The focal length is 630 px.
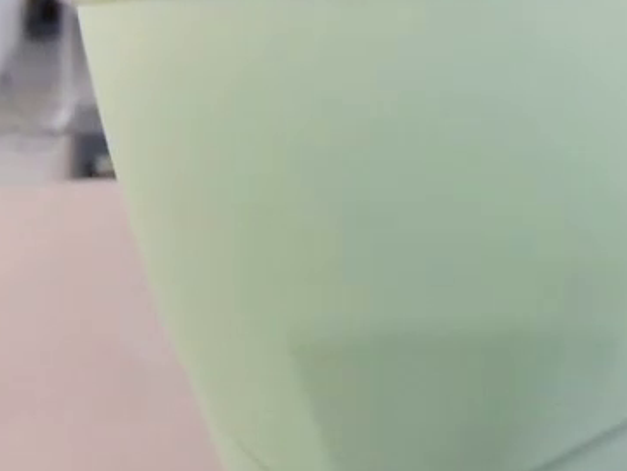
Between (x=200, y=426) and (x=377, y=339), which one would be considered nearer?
(x=377, y=339)

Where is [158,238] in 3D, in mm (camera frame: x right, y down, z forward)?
(-18, 0, 71)

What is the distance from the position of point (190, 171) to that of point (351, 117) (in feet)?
0.060

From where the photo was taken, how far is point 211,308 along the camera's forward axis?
0.235 feet

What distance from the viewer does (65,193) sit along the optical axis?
604 mm

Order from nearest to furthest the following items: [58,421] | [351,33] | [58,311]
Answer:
[351,33] → [58,421] → [58,311]

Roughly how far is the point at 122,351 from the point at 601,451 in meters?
0.393

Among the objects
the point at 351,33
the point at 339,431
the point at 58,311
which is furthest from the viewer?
the point at 58,311

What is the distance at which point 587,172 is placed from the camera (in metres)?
0.054

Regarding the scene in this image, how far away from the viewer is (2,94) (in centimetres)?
329.9

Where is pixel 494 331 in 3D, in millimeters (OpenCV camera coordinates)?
(18, 10, 62)

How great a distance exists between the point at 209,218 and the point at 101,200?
1.860 ft

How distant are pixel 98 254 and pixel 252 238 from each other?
488mm

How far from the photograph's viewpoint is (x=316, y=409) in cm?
7.1

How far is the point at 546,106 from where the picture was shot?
51 millimetres

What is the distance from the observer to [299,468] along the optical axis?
78 mm

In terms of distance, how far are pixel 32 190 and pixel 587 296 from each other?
0.631 m

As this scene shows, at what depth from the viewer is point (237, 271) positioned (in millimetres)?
66

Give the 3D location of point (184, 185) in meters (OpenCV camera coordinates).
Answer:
(-0.013, -0.005, 0.064)

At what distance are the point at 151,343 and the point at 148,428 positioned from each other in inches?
3.07

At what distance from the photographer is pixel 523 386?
0.212 ft

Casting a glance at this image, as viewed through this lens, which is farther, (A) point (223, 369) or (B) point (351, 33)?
(A) point (223, 369)
